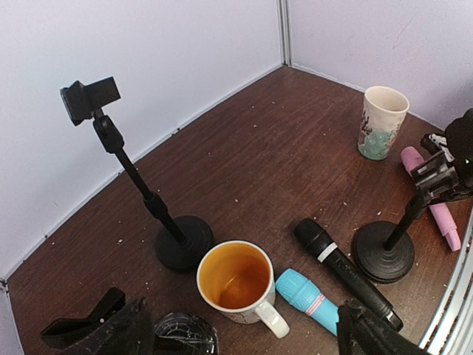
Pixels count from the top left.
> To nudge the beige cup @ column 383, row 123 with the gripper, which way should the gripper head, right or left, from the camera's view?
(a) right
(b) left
a
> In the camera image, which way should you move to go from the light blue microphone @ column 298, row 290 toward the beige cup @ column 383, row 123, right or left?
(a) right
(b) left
a
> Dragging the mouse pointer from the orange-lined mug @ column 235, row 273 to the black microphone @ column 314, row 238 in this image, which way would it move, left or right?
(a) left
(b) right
b
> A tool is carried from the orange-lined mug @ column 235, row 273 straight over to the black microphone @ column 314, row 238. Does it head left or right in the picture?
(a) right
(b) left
a
